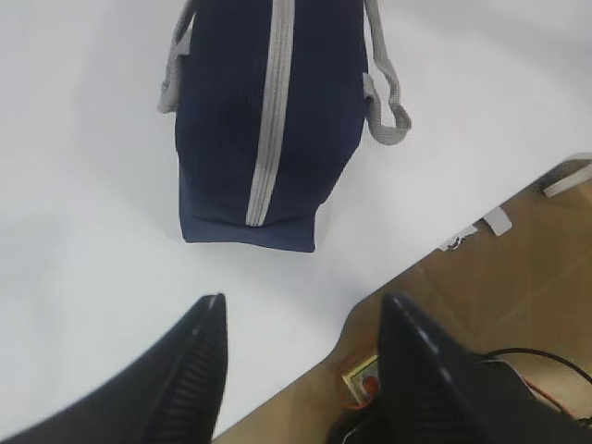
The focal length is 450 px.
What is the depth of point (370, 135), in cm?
54.7
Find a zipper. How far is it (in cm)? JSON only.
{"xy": [276, 87], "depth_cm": 27.2}
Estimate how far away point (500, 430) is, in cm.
6.3
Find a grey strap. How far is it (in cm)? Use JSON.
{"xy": [387, 134], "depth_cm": 38.4}
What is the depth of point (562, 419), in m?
0.07
